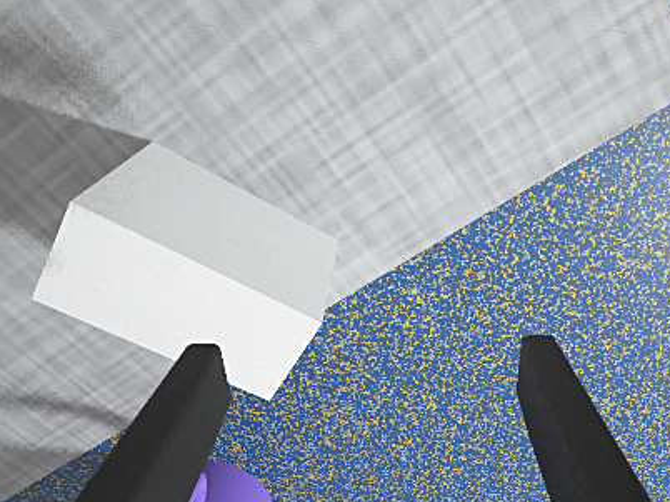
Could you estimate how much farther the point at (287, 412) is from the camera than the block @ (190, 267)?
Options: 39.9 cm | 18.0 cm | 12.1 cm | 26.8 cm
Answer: 12.1 cm
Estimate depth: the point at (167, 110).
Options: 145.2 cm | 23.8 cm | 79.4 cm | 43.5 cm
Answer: 23.8 cm
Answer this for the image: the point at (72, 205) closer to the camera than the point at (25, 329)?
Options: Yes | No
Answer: Yes
